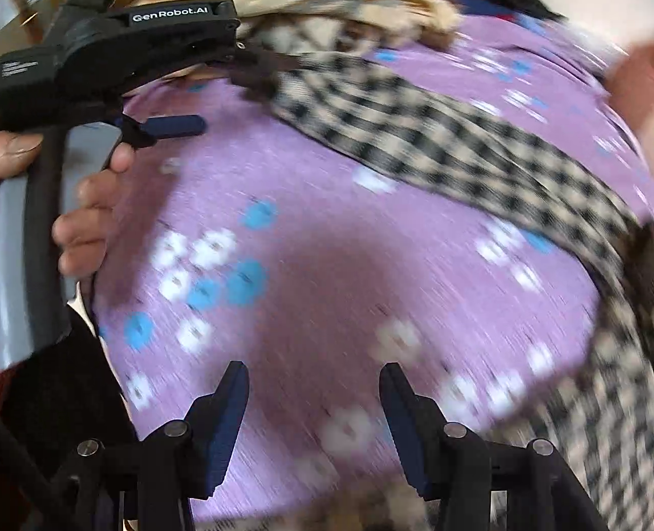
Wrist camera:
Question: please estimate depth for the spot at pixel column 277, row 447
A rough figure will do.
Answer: Roughly 14 cm.

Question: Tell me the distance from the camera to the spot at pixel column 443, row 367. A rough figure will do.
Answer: That's 16 cm.

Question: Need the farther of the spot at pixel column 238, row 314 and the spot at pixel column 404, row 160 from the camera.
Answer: The spot at pixel column 404, row 160 is the more distant one.

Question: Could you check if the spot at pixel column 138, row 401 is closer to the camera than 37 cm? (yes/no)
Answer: yes

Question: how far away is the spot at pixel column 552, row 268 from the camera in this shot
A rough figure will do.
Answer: It's about 20 cm away.

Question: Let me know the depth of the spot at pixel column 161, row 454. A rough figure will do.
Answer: Its depth is about 6 cm.

